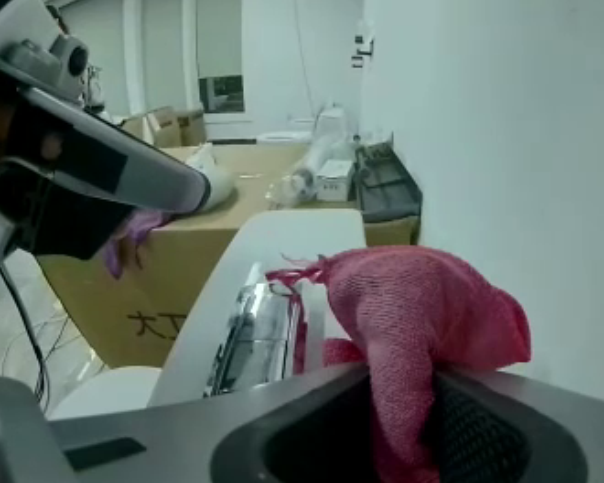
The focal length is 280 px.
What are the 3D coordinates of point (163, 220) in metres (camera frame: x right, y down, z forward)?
(-0.238, -0.033, 0.488)

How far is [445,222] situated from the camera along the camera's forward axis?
287 millimetres

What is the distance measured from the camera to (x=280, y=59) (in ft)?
10.844

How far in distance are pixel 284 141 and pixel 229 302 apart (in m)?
2.085

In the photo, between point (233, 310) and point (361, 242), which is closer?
point (233, 310)

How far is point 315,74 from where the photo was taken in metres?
3.287

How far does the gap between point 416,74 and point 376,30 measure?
3.310ft

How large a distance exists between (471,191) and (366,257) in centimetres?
16.6

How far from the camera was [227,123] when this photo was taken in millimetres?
3895

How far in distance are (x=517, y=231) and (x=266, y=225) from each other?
0.743 feet

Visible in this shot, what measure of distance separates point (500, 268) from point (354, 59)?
2.735 m

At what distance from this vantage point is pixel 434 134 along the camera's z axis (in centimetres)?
31.5

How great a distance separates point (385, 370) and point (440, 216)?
0.270 metres

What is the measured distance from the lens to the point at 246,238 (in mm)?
270

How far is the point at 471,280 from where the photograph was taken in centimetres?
9.9

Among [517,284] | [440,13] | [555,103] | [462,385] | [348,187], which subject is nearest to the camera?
[462,385]

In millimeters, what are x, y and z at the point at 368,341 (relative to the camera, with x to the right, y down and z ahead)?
(23, 38, 100)

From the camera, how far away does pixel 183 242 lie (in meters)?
0.474

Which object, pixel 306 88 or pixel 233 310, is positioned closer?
pixel 233 310

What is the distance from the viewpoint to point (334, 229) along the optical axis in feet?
0.864

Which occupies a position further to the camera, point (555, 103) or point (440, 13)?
point (440, 13)

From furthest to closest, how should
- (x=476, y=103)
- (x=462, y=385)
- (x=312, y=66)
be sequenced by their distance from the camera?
(x=312, y=66)
(x=476, y=103)
(x=462, y=385)

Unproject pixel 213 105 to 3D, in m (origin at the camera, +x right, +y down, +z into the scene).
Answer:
(-1.354, -1.882, 3.866)
